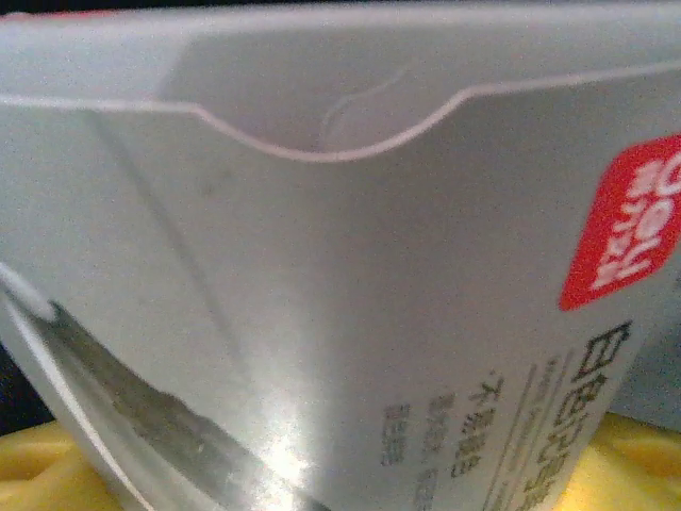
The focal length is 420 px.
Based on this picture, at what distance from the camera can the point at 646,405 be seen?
19.4cm

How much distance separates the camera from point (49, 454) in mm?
50

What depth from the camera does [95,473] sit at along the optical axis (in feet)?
0.16

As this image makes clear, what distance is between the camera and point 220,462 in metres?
0.04

